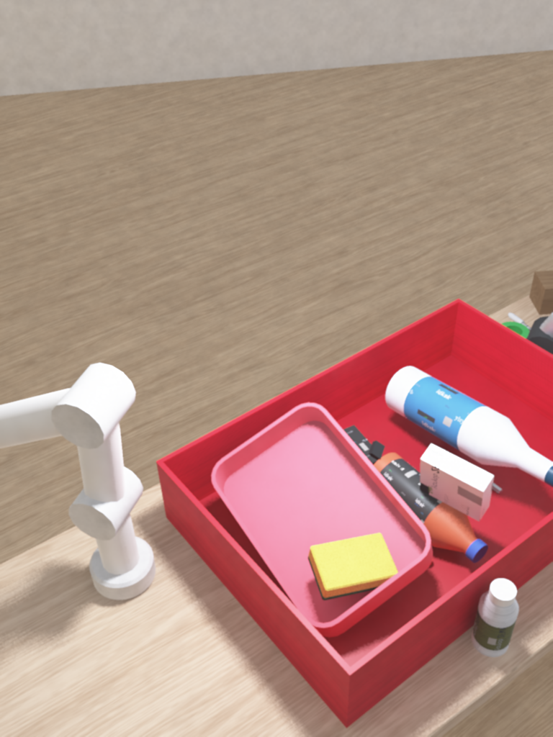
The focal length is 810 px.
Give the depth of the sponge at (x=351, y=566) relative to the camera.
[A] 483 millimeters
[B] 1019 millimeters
[B]
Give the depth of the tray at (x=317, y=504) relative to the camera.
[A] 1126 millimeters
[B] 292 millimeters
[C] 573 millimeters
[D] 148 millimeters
[A]
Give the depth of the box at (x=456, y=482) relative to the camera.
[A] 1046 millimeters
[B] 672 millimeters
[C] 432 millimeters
[A]
